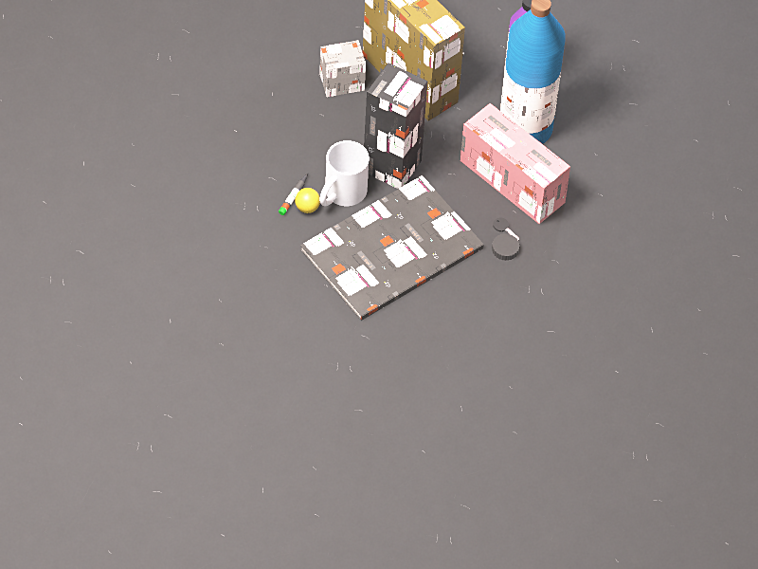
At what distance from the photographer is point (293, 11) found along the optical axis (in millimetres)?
4970

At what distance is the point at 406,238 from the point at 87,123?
21.93 inches

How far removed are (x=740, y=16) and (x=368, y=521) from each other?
115.7cm

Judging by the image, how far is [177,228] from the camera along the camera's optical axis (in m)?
4.71

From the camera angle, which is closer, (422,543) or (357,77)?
(422,543)

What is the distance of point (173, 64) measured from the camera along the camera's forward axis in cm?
489.9

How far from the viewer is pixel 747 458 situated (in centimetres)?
451.4

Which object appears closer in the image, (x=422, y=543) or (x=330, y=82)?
(x=422, y=543)

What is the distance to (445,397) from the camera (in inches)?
179.36

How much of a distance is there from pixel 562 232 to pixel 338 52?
46.9cm

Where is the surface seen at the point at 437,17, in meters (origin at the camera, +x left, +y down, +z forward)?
(-0.092, -0.420, 4.723)

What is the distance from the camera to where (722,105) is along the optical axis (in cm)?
489.1

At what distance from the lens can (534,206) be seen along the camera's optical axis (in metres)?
4.72

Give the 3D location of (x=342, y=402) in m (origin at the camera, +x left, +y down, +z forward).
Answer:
(0.055, 0.179, 4.544)

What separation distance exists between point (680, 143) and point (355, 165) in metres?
0.53

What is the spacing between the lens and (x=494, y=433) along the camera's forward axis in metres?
4.52
